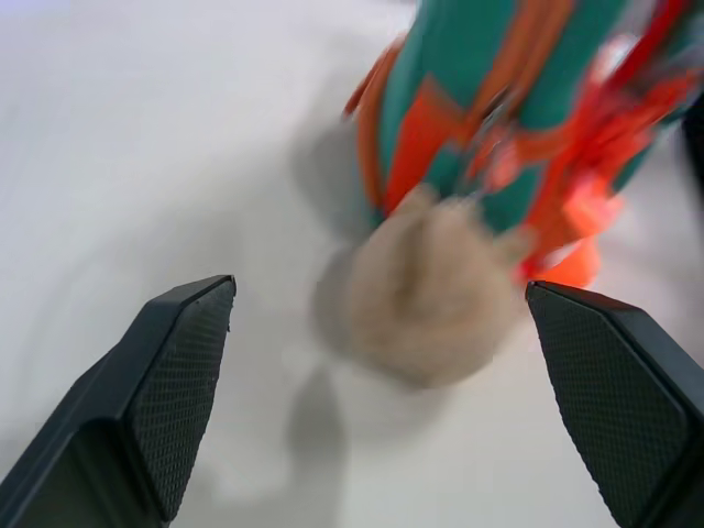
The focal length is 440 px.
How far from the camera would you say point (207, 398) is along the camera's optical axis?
8.6 centimetres

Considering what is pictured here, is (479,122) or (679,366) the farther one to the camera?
(479,122)

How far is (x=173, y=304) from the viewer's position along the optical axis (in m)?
0.07

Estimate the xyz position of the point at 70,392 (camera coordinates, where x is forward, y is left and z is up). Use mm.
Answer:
(62, 41, -18)

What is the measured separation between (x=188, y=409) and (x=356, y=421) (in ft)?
0.40

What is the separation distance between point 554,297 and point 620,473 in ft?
0.12

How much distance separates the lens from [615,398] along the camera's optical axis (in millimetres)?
71

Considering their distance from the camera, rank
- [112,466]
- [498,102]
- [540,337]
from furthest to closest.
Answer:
1. [498,102]
2. [540,337]
3. [112,466]

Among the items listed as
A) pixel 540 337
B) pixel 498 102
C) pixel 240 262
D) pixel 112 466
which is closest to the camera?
pixel 112 466

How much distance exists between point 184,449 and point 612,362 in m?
0.07

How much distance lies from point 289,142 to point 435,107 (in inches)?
4.89

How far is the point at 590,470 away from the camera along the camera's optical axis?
77mm

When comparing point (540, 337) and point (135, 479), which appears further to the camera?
point (540, 337)

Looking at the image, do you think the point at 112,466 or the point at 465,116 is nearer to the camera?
the point at 112,466

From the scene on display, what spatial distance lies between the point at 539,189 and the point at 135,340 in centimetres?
15.1

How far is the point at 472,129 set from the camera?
163mm

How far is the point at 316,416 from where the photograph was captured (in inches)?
7.15

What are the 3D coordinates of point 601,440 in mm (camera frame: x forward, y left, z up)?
(74, -43, -30)

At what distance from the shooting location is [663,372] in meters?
0.06

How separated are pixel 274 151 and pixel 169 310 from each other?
204 millimetres

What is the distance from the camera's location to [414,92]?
169mm

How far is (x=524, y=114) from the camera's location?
0.15 metres

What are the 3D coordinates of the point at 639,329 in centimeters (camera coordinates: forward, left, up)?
(7.1, -4.7, -1.0)
